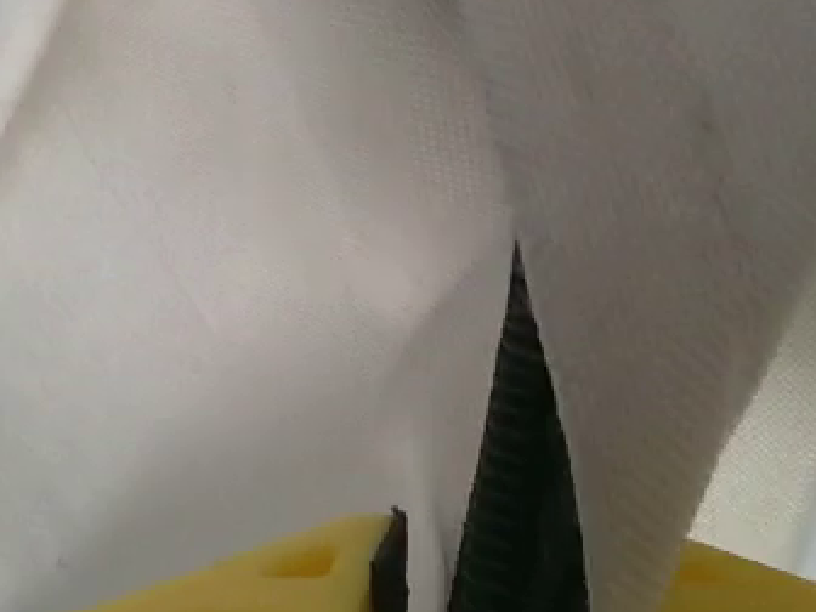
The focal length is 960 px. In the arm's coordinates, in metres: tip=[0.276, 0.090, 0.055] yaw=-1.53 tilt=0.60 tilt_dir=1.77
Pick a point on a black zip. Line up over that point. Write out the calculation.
Black zip: at (506, 465)
Where the gripper would land: (680, 335)
Gap right in the image ≈ 0.004 m
Gap up in the image ≈ 0.019 m (as if seen from straight overhead; perspective puts the point's pixel below the landing spot)
Image right, in the arm's axes = (cos(yaw), sin(yaw)) = (cos(-1.53), sin(-1.53)) = (0.041, -0.999)
Image up, in the arm's axes = (-sin(yaw), cos(yaw)) = (0.999, 0.041)
Move = gap right × image right + gap up × image up = 0.004 × (0.041, -0.999) + 0.019 × (0.999, 0.041) = (0.019, -0.003) m
Target = tip + move = (0.276, 0.090) + (0.019, -0.003) = (0.295, 0.087) m
Length of the move = √(0.019² + (-0.003)²) = 0.019 m
Lined up before the move (within 0.02 m)? 0.019 < 0.02, so yes
